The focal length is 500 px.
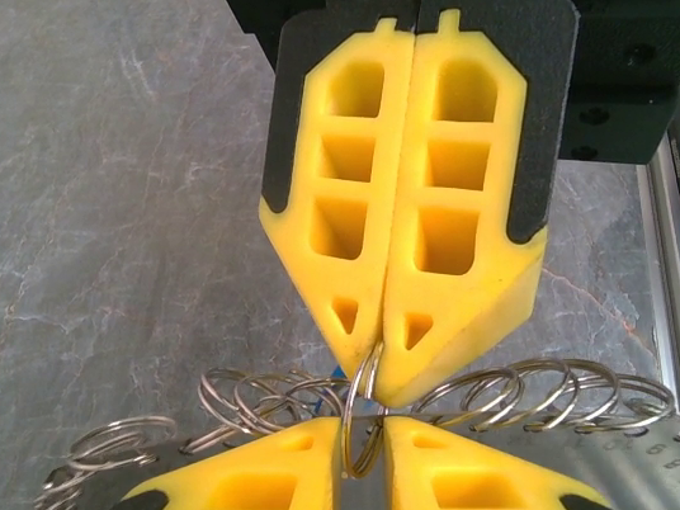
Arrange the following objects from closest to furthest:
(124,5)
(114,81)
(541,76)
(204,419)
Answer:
(541,76) → (204,419) → (114,81) → (124,5)

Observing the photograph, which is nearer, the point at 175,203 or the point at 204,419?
the point at 204,419

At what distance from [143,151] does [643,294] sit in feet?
1.247

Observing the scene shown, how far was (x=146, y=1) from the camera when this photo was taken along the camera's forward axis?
578 mm

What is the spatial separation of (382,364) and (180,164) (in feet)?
1.155

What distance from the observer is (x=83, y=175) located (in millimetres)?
391

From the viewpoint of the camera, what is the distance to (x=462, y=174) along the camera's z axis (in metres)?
0.086

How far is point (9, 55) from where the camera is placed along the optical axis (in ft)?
1.673

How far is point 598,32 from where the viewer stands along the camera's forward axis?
10.2 centimetres

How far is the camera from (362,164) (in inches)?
3.60

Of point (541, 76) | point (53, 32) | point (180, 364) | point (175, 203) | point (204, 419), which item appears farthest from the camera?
point (53, 32)

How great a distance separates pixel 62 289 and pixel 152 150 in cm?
13.9

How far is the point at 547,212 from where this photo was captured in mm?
76

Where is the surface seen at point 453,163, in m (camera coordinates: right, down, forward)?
(0.020, -0.016, 0.085)

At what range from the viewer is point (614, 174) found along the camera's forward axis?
0.376 meters

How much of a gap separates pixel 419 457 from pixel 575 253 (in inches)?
11.67

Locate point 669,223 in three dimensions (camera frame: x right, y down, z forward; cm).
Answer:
(23.2, -2.2, 34.1)

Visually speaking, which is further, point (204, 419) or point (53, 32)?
point (53, 32)

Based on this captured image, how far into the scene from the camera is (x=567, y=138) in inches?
4.99

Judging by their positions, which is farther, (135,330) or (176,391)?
(135,330)

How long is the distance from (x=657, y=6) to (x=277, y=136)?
8.0cm

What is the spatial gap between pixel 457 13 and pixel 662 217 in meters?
0.337

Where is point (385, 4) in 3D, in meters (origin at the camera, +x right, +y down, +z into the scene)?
(0.008, -0.045, 0.089)
